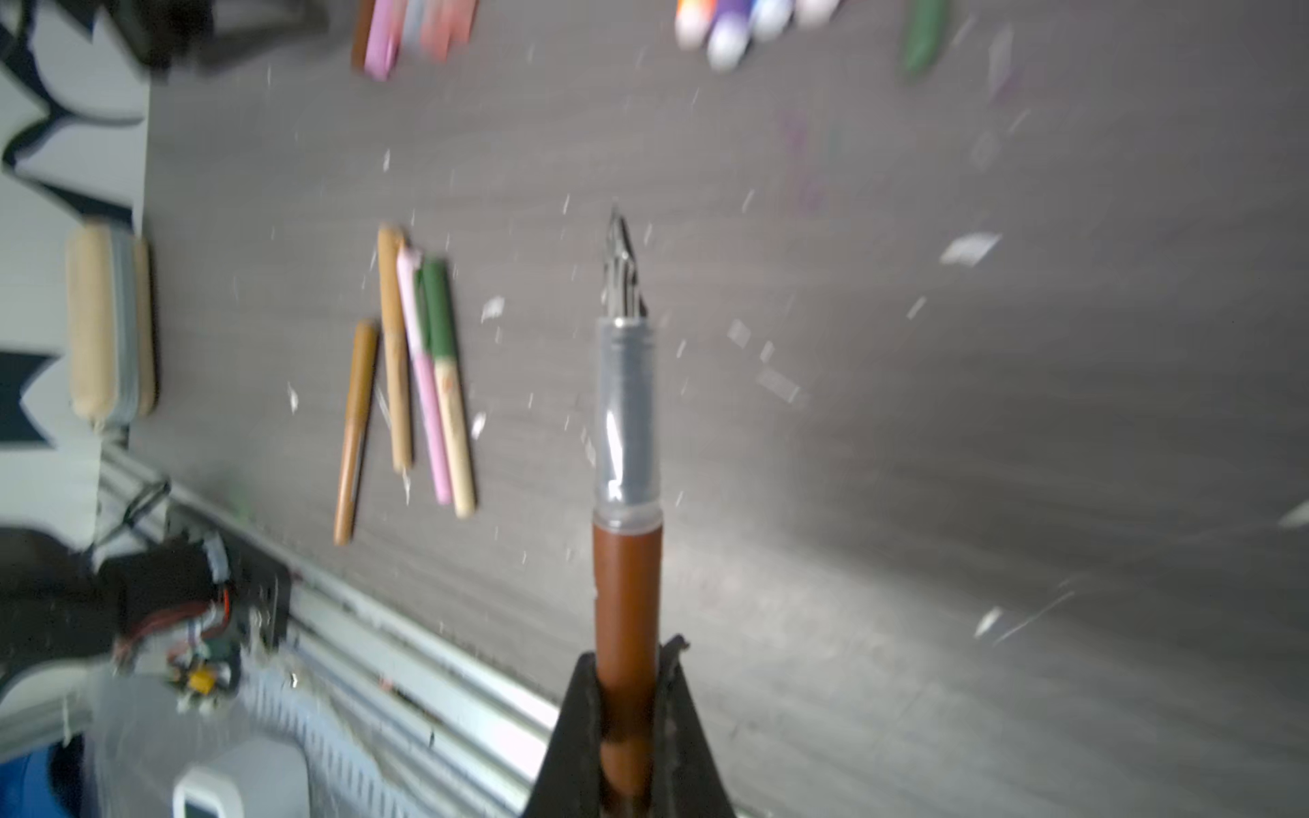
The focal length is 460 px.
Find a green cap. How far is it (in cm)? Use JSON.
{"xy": [429, 279], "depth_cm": 25.6}
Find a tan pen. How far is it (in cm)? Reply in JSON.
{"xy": [365, 333], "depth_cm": 28.7}
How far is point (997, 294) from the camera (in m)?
0.148
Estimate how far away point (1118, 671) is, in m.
0.134
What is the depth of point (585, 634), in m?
0.221
